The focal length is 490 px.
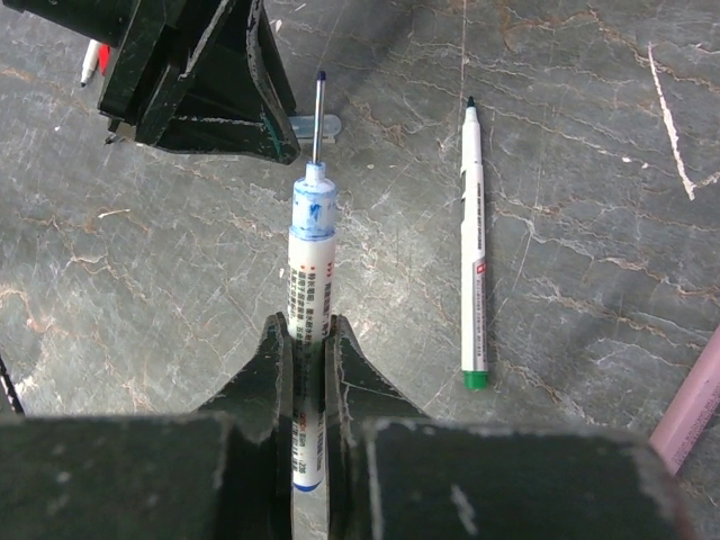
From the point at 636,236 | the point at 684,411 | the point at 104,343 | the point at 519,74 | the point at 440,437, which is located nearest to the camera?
the point at 440,437

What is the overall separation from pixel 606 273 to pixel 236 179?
20.4 centimetres

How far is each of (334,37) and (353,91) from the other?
4.0cm

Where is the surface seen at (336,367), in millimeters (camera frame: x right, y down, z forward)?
(-5, 21, 103)

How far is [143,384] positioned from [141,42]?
0.682ft

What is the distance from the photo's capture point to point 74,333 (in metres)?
0.331

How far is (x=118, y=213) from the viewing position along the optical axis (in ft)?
1.095

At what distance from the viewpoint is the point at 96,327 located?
0.323 m

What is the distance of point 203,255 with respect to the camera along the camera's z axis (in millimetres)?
293

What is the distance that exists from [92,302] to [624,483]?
0.361 metres

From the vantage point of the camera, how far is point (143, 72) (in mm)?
181

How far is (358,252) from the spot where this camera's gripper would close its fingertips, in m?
0.106

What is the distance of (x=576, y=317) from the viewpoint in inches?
8.10

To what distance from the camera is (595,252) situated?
8.14 inches

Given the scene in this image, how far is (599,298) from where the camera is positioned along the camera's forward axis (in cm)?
20.3

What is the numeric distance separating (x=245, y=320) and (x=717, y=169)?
0.224m

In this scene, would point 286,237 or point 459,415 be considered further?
point 286,237

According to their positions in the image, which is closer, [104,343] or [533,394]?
[533,394]

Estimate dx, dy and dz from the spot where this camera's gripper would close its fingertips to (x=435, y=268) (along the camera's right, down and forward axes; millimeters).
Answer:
(50, -18, 84)

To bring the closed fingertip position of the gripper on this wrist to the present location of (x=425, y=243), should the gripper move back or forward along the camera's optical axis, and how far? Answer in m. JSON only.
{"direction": "forward", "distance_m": 0.088}

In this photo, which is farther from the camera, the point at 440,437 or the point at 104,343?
the point at 104,343

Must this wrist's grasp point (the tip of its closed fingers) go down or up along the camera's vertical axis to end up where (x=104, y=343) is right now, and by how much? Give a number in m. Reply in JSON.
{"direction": "down", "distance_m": 0.033}

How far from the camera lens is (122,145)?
13.58 inches

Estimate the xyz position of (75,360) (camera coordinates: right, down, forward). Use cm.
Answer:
(-20.1, 6.4, 32.6)

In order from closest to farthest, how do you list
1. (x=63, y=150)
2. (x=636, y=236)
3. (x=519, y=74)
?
(x=636, y=236) → (x=519, y=74) → (x=63, y=150)

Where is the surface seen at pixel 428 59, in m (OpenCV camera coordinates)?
(0.034, -0.108, 0.253)

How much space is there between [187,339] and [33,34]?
361 mm
